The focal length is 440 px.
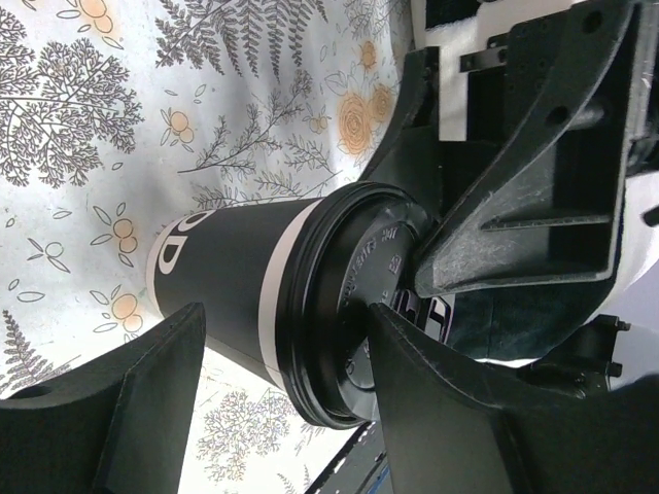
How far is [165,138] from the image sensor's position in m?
0.212

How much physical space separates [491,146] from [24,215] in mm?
213

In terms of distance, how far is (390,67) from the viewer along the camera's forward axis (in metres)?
0.368

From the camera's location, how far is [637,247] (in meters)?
0.390

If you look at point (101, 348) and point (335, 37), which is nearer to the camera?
point (101, 348)

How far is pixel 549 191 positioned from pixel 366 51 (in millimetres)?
215

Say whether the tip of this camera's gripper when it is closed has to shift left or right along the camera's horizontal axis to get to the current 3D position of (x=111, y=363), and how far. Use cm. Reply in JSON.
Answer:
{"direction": "left", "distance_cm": 3.0}

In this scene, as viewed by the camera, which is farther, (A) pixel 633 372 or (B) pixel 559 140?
(A) pixel 633 372

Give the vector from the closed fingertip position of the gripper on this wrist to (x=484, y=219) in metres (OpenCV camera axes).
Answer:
(0.071, -0.030, 0.020)

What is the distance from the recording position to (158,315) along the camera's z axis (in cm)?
21.6

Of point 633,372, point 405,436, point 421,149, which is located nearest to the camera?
point 405,436

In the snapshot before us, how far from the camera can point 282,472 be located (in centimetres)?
30.0

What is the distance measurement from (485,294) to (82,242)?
314 millimetres

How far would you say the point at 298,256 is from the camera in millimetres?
131

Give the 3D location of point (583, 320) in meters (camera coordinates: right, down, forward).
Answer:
(0.215, 0.063, 0.393)

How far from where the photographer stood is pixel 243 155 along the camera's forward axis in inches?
9.94

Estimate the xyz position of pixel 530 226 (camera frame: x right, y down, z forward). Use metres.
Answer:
(0.076, -0.008, 0.175)

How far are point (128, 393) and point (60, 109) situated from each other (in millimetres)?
149

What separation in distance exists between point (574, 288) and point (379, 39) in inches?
10.17

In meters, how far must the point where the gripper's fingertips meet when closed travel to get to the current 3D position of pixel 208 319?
0.033

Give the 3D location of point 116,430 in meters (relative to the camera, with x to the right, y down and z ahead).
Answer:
(-0.036, 0.031, 0.070)

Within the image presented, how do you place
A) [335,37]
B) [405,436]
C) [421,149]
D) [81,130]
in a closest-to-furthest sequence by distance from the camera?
1. [405,436]
2. [81,130]
3. [421,149]
4. [335,37]

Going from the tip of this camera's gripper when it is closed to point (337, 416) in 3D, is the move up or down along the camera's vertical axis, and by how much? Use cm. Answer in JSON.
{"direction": "down", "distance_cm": 3.5}

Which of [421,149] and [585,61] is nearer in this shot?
[585,61]

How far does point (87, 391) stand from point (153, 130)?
0.545 ft

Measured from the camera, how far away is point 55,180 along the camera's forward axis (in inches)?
6.84

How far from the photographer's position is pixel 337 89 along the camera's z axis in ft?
1.034
